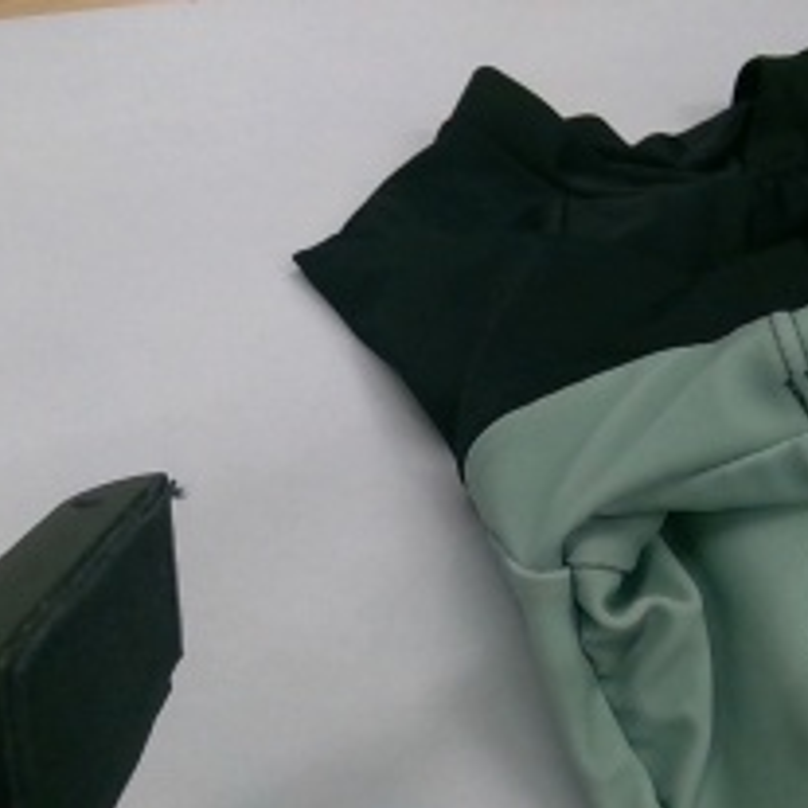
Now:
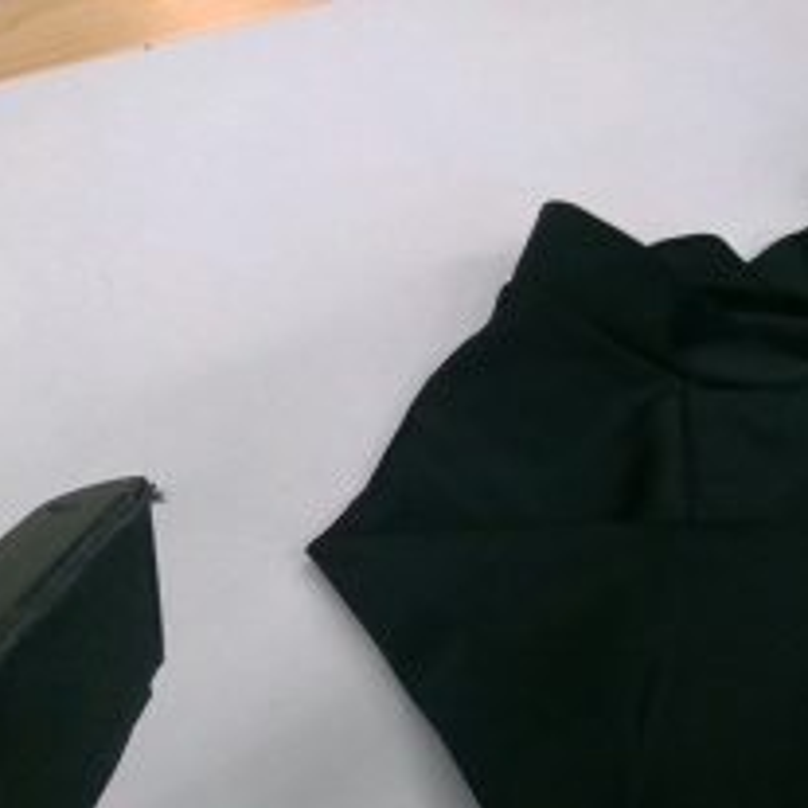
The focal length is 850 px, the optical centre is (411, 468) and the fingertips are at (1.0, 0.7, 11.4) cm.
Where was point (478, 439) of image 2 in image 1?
[419, 215]
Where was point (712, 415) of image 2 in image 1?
[583, 209]
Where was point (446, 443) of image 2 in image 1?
[398, 215]
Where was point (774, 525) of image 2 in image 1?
[610, 246]
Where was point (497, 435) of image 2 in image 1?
[433, 210]
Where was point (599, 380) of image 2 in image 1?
[505, 190]
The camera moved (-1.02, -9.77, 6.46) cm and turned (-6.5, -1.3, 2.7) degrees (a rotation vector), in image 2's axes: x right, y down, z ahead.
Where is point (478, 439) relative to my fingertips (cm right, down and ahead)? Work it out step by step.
Match in image 1: (419, 215)
Lens distortion: small
Corrected for the turn = (419, 215) rotated by (6.5, 1.3, -2.7) degrees = (424, 105)
Parallax in y = 105 - 439 = -334 px
Pixels from centre = 105 - 468 = -363 px
Depth = (focal length · move down - pixels from centre · move ahead) / parallax = (850 · (-9.77) - (-363) · 6.46) / (-334) = (-8304.5 - (-2344.98)) / (-334) = -5959.52 / (-334) = 17.8 cm
Right of the camera = (x - centre x) · depth / focal length = (478 - 411) · 17.8 / 850 = 1.4 cm
Down from the camera = (y - centre y) · depth / focal length = (439 - 468) · 17.8 / 850 = -0.6 cm
From the fingertips = (right, down, depth) - fingertips = (1.4, -0.6, 17.8) - (1.0, 0.7, 11.4) = (0.4, -1.3, 6.4) cm
Is that point where the fingertips would close? no
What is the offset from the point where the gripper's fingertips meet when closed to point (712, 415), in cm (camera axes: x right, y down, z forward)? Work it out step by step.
Match in image 1: (583, 209)
Lens distortion: small
Corrected for the turn = (583, 209) rotated by (6.5, 1.3, -2.7) degrees = (596, 89)
Parallax in y = 89 - 415 = -326 px
Pixels from centre = 89 - 468 = -379 px
Depth = (focal length · move down - pixels from centre · move ahead) / parallax = (850 · (-9.77) - (-379) · 6.46) / (-326) = (-8304.5 - (-2448.34)) / (-326) = -5856.16 / (-326) = 18.0 cm
Right of the camera = (x - centre x) · depth / focal length = (712 - 411) · 18.0 / 850 = 6.4 cm
Down from the camera = (y - centre y) · depth / focal length = (415 - 468) · 18.0 / 850 = -1.1 cm
From the fingertips = (right, down, depth) - fingertips = (6.4, -1.1, 18.0) - (1.0, 0.7, 11.4) = (5.4, -1.8, 6.6) cm
Is that point where the fingertips would close? no
